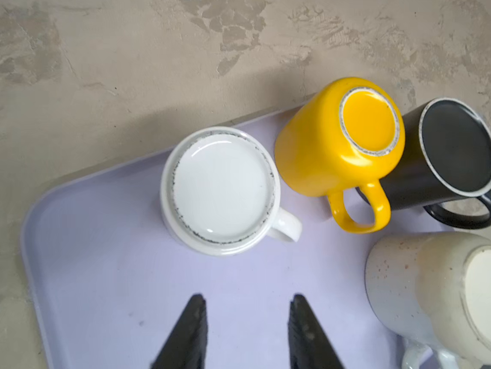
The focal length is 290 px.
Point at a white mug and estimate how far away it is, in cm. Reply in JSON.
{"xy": [220, 190], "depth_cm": 19.0}
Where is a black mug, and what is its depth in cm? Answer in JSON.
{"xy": [456, 148], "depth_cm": 23.3}
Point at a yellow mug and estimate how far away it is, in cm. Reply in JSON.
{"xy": [337, 139], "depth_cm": 20.6}
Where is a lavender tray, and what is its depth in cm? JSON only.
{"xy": [105, 300], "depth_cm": 22.4}
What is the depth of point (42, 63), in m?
0.264
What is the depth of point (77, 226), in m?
0.233
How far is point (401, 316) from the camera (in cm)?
24.1
